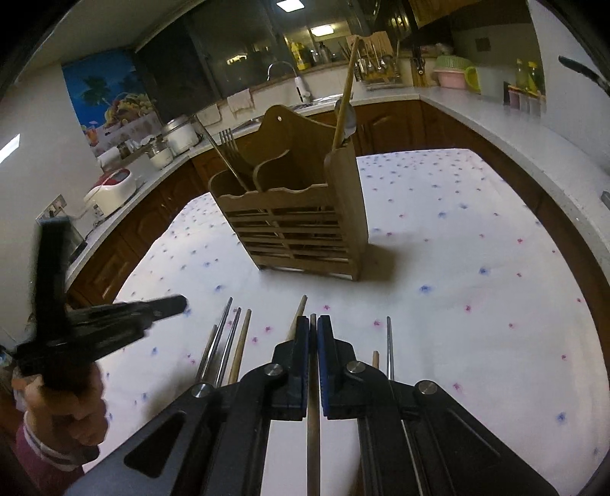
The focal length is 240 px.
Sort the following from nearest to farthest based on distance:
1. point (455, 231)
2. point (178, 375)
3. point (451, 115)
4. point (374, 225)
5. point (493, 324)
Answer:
point (493, 324) < point (178, 375) < point (455, 231) < point (374, 225) < point (451, 115)

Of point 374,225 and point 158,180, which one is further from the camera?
point 158,180

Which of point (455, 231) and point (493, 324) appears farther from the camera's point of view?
point (455, 231)

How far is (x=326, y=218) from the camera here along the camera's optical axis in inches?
7.95

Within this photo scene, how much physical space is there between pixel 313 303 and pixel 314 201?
0.11m

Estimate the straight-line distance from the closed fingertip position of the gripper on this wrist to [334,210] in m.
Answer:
0.11

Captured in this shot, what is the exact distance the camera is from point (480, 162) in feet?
1.11

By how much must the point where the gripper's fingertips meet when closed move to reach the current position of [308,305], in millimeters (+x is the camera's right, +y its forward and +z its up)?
(-3, 116, -9)

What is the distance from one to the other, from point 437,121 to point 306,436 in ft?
3.38

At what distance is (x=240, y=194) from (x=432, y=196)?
272 millimetres

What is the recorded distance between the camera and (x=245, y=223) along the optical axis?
25.4 centimetres

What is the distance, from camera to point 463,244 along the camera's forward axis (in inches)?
9.14

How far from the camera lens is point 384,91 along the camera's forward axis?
101.8 centimetres

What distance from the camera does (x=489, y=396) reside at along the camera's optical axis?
12.0 centimetres

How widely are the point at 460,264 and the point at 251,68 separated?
2.02 meters

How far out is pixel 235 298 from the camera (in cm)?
28.4

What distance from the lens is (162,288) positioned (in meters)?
0.35

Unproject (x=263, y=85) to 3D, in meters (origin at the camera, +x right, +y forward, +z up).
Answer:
(-0.338, 1.331, 1.283)

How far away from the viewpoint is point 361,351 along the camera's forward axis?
0.19m

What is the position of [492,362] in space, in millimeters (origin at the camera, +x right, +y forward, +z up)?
(151, 137, -83)

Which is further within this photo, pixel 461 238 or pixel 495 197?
pixel 495 197

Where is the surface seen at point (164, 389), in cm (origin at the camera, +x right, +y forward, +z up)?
(-17.3, 20.9, -15.1)

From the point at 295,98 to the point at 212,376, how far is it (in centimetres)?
172.8

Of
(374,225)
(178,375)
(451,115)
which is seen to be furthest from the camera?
(451,115)

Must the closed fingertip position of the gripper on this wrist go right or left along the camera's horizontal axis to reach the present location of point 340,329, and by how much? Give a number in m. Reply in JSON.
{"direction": "right", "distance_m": 0.028}

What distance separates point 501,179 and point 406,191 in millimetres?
188

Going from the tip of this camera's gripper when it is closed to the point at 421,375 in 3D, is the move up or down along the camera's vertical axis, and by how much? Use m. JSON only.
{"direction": "down", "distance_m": 0.054}
